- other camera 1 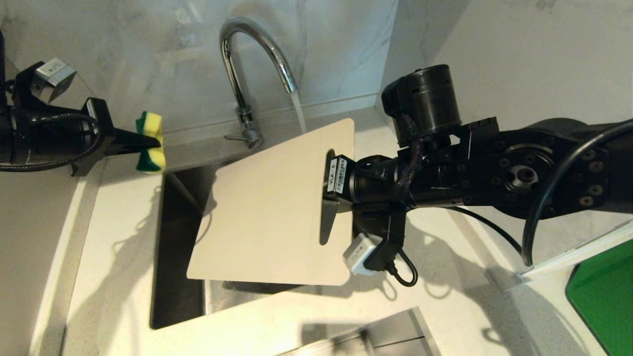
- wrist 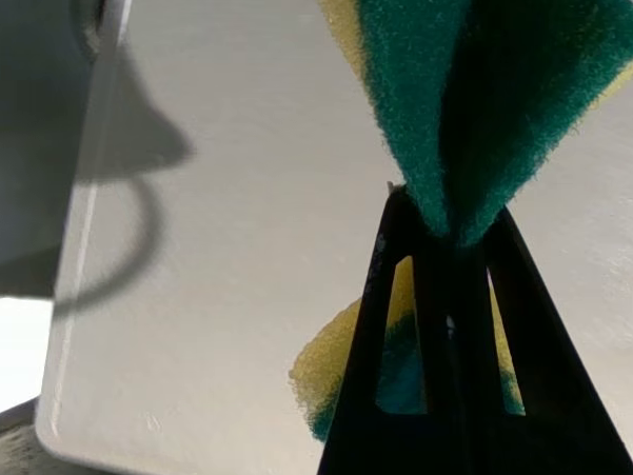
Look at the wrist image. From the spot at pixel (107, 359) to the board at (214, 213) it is 79 mm.
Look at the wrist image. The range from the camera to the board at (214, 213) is 296 mm.
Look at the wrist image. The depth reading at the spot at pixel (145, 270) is 300 mm.
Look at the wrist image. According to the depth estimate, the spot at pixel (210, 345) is 303 mm from the camera.
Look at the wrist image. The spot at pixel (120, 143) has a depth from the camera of 293 mm.
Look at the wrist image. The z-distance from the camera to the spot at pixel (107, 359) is 305 mm.
